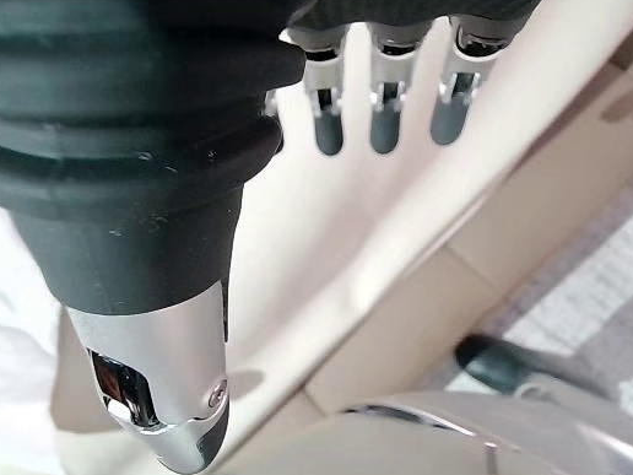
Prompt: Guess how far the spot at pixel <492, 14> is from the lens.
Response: 10.3 centimeters

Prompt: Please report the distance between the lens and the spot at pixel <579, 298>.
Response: 54.4 centimeters

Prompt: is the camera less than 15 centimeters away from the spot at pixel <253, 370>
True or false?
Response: false

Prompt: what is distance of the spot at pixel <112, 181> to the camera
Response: 5.2 centimeters

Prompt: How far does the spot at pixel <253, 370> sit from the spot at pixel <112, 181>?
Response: 31.2 centimeters

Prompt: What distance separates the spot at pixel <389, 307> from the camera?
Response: 38.6 centimeters

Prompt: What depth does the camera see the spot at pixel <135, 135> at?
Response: 5.1 centimeters

